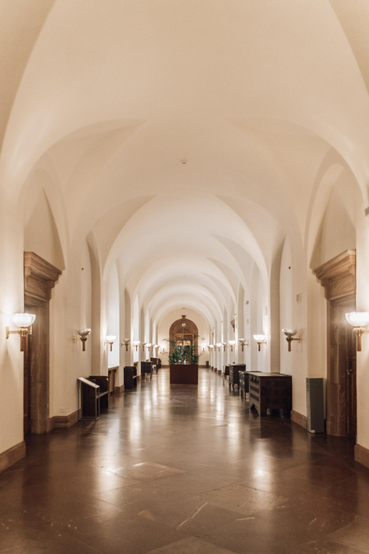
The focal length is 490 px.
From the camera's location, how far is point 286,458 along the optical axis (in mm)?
6062

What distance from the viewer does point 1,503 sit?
4371 mm

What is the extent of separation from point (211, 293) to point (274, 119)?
19.8m

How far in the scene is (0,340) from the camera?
216 inches

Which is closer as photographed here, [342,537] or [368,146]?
[342,537]

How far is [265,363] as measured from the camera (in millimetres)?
12648

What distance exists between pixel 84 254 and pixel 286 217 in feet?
15.6

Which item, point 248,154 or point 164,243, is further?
point 164,243

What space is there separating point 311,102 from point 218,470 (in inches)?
173

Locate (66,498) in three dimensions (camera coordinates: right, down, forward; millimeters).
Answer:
(-1086, 2033, 4484)

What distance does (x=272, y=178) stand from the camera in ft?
27.8

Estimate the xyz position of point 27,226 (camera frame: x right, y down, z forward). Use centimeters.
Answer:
(-238, -76, 737)

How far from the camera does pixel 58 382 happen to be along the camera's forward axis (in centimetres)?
846

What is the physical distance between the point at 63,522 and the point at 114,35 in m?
4.54

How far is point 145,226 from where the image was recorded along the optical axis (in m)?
13.3

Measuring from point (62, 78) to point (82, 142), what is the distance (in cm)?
230

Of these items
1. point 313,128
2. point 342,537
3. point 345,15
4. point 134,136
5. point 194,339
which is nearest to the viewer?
point 342,537

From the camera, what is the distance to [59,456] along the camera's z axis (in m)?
6.17

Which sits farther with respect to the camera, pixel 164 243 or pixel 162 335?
pixel 162 335

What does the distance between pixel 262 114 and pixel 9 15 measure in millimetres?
3515

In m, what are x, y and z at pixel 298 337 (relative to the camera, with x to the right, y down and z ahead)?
(2.12, 1.13, 9.09)

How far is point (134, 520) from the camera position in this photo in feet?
12.8

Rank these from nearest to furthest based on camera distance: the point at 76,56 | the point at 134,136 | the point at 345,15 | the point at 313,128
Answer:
1. the point at 345,15
2. the point at 76,56
3. the point at 313,128
4. the point at 134,136
